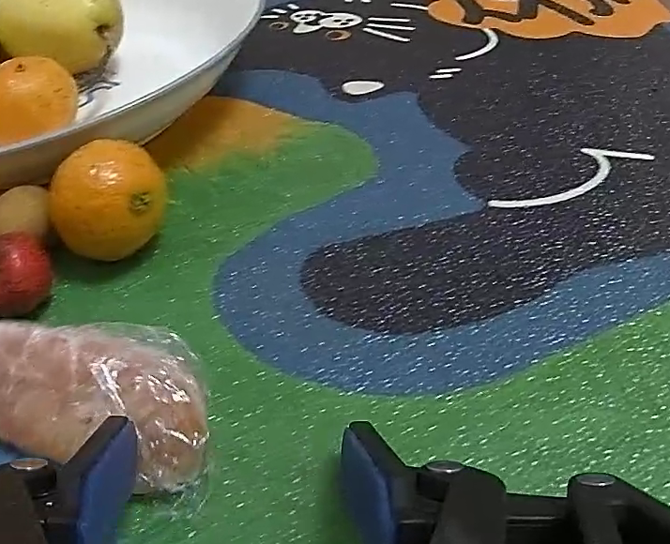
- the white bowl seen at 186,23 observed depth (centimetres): 32.5
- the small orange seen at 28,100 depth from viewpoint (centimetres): 25.1
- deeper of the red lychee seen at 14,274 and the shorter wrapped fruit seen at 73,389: red lychee
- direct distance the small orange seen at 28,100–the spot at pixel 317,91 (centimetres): 12.4
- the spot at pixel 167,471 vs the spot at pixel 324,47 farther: spot at pixel 324,47
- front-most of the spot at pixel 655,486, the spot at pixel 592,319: spot at pixel 655,486
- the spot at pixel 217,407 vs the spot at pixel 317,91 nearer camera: spot at pixel 217,407
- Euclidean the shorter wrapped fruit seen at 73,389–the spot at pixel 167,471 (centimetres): 3.2
